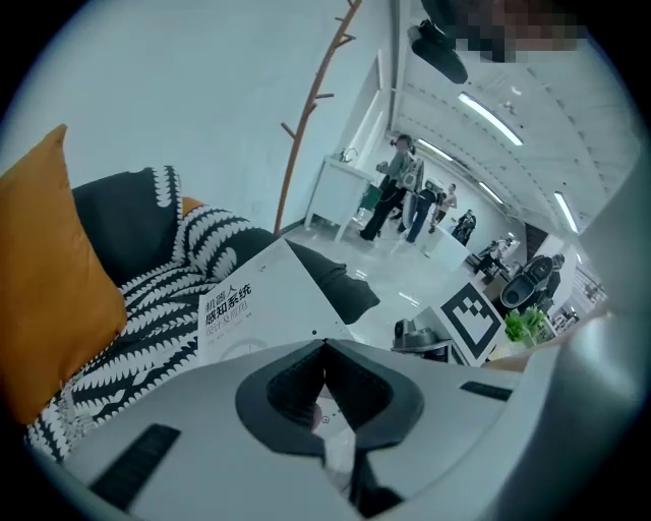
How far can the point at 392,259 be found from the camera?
6.408 ft

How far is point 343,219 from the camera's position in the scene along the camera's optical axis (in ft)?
5.58

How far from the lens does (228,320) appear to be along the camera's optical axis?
0.18 metres

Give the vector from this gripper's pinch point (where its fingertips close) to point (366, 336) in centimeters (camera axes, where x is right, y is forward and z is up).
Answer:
(24.4, 76.0, -40.0)

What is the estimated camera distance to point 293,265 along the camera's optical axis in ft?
0.65

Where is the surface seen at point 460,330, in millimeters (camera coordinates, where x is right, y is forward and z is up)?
(102, 88, -51)

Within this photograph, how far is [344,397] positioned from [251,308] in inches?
5.71

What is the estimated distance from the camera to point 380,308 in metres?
1.13

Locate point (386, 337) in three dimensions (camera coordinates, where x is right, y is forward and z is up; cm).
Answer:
(39.8, 91.4, -49.5)

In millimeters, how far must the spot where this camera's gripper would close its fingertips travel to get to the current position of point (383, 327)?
1043

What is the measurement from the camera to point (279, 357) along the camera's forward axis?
0.252ft

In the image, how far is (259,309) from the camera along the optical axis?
0.17 metres

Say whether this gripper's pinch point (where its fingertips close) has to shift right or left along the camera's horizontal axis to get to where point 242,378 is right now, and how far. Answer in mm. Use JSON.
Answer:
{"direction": "left", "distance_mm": 46}

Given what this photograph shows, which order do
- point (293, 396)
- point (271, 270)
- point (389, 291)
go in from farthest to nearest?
point (389, 291), point (271, 270), point (293, 396)

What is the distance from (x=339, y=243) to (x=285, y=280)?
159.7 cm

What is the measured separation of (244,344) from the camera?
0.504 ft

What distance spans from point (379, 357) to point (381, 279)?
4.918 feet

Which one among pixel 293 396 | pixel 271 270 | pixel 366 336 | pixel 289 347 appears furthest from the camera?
pixel 366 336

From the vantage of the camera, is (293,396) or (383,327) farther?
(383,327)

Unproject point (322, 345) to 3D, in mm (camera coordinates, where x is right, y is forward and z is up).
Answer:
(-2, 96, -56)

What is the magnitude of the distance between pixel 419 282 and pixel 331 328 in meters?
1.99

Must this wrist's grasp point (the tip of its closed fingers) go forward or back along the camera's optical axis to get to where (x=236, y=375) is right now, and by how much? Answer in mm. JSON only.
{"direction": "back", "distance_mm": 54}

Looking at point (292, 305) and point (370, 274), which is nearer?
point (292, 305)

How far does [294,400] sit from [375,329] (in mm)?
1011

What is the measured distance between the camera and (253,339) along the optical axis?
0.15 m

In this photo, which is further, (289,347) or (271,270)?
(271,270)

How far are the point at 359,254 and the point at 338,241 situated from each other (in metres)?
0.29
